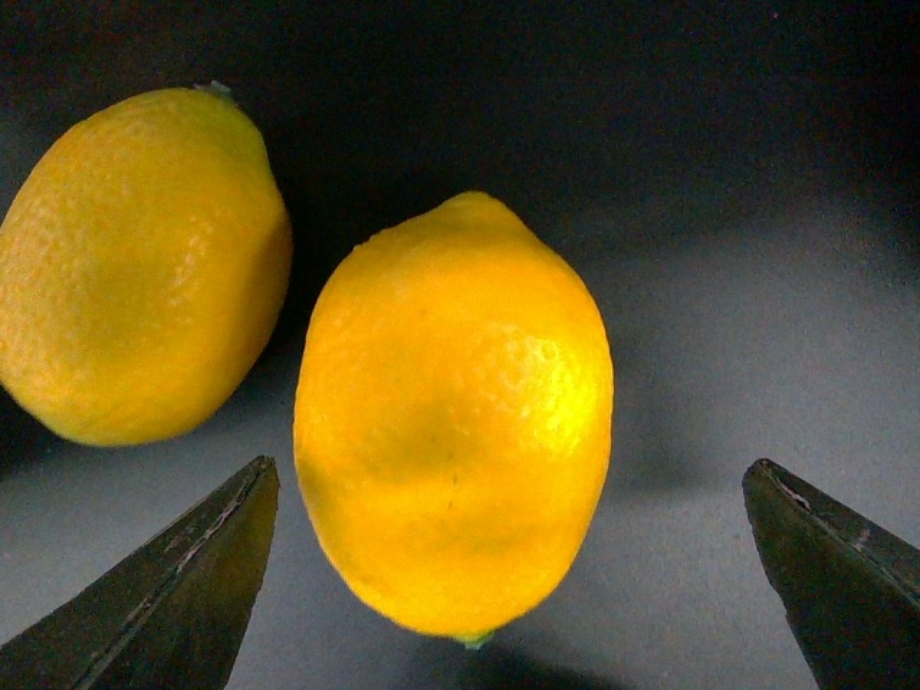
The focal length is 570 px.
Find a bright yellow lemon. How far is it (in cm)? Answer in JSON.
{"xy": [453, 417], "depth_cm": 9.1}
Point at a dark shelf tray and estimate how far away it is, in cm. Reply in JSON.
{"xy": [749, 288], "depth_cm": 14.2}
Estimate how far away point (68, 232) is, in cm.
10.6
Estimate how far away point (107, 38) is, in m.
0.16
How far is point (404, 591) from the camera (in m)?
0.10
